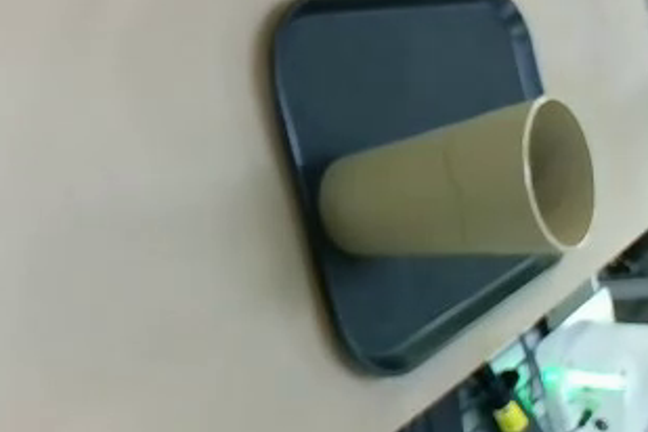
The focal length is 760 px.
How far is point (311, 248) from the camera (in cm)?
47.8
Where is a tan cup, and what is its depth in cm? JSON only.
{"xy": [498, 183], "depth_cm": 38.5}
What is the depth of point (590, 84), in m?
0.832
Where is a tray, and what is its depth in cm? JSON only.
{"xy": [378, 68], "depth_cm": 54.7}
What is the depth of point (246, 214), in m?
0.444
